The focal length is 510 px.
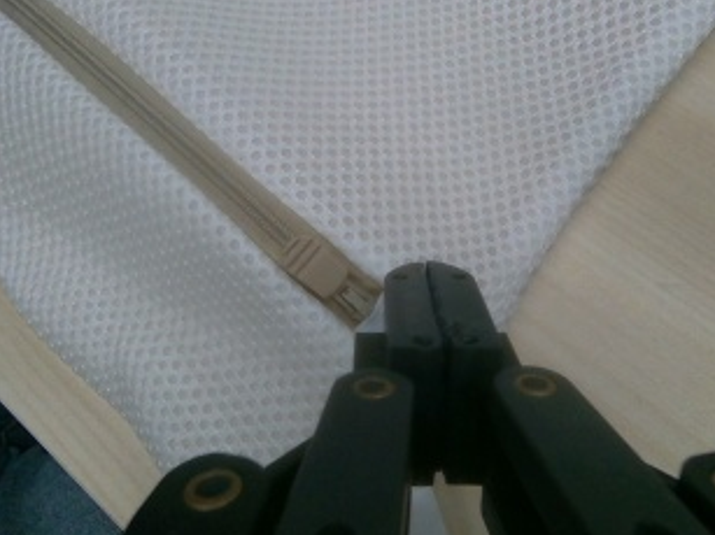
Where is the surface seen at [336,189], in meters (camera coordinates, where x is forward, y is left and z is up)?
(0.147, 0.006, 0.022)

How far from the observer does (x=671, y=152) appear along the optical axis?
141 millimetres

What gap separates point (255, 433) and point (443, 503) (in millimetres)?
47

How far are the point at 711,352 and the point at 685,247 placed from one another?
0.094 ft

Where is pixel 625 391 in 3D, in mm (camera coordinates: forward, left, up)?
(130, -71, -33)

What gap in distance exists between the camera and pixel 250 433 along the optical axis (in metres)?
0.117

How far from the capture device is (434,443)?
74mm

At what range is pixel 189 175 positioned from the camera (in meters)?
0.150

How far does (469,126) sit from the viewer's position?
148 mm

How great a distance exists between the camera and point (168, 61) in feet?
0.526

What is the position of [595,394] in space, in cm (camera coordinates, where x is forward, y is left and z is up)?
(13.1, -6.3, -3.4)

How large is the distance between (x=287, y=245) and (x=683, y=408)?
0.113 metres

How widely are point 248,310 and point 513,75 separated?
10.3 cm

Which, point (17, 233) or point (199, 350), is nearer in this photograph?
point (199, 350)

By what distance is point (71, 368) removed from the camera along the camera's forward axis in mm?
148

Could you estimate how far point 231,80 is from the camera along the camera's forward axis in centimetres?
15.9

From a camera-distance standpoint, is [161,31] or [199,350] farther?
[161,31]

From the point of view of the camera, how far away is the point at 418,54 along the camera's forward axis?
0.156m

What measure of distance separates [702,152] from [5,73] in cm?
21.1

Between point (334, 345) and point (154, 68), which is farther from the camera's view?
point (154, 68)

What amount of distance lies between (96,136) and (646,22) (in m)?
0.165
